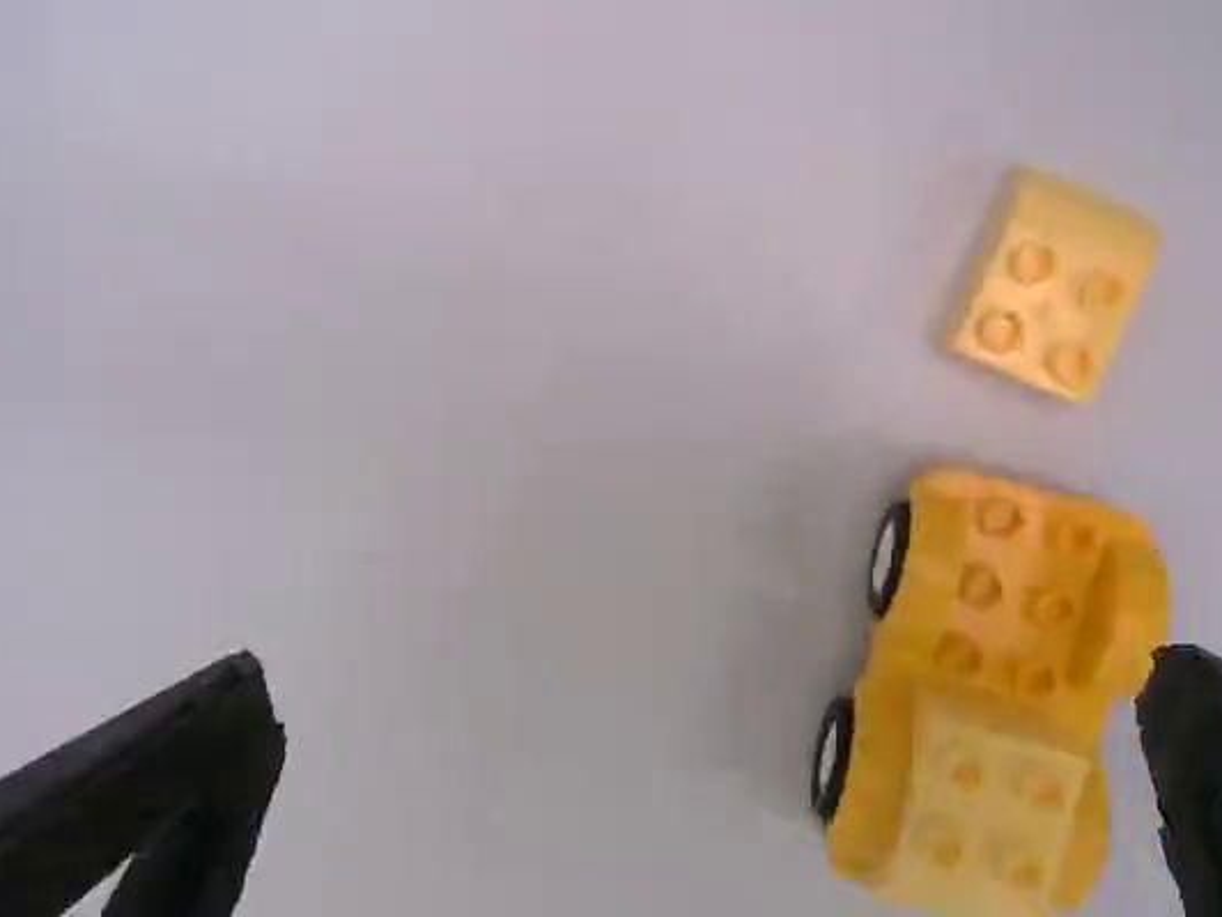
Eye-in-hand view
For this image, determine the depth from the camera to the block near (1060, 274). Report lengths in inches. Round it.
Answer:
8 inches
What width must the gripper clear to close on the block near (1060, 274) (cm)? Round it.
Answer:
3 centimeters
